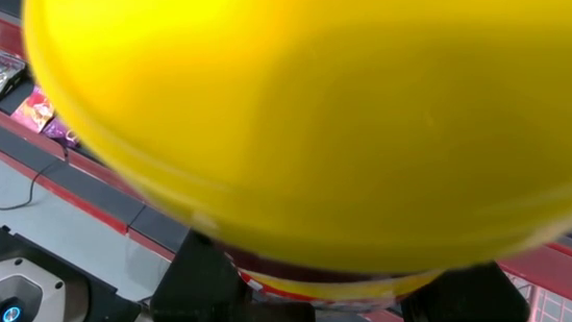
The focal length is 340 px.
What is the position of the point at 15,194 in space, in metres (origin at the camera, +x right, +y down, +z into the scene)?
(-1.046, 0.128, 1.332)

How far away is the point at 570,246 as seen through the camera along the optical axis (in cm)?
21.9

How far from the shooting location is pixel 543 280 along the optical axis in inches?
9.46

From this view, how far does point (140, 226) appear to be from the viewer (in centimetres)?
113.6

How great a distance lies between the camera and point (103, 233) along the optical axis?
3.987 ft

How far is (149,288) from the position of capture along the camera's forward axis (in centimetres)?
112.3

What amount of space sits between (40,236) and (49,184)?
190 mm

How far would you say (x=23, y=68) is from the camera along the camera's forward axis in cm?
90.8

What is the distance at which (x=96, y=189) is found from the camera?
1185 millimetres

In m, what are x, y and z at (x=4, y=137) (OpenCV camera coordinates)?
(-1.082, -0.093, 1.323)

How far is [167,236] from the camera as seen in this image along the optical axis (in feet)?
3.661

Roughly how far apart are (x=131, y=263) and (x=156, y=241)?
0.466 ft

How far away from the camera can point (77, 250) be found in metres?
1.205

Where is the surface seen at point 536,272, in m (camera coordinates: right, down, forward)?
(0.175, 0.078, 0.239)
